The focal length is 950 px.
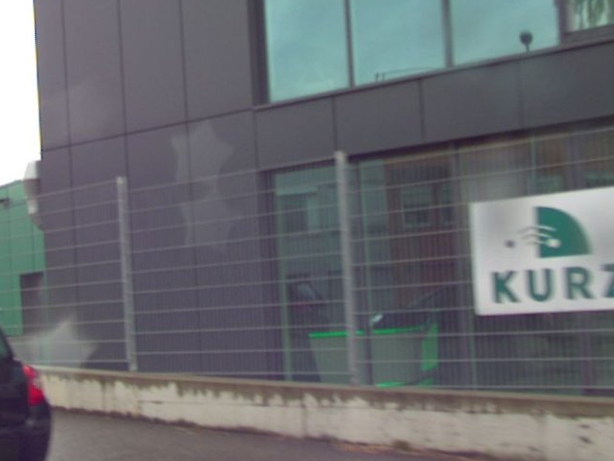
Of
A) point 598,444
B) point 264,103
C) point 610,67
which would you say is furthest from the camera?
point 264,103

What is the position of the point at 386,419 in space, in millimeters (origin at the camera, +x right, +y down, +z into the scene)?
(623, 1501, 7867)

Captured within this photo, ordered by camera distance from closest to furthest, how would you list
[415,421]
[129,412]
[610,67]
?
[415,421] < [129,412] < [610,67]

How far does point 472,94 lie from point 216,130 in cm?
362

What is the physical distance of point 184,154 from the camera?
45.3ft

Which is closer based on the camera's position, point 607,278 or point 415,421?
point 607,278

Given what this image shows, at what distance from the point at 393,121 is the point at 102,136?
4.77m

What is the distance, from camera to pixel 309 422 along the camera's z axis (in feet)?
27.0

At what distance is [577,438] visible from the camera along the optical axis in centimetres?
718

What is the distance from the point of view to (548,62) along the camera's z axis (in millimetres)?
11567

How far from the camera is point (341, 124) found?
12.7m

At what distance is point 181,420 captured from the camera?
8845 mm

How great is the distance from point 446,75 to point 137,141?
15.6 feet

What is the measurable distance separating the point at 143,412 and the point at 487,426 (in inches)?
136

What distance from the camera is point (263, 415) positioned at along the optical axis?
846 cm

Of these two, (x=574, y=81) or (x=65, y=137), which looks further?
(x=65, y=137)

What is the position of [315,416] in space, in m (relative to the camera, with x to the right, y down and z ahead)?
(0.06, 1.56, 8.19)

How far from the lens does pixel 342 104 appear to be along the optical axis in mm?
12694

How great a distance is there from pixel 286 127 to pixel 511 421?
6538 millimetres

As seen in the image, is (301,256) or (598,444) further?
(301,256)

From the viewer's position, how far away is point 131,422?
29.7ft

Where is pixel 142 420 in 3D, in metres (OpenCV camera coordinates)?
(-1.62, 1.82, 9.13)

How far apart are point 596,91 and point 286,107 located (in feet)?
12.7
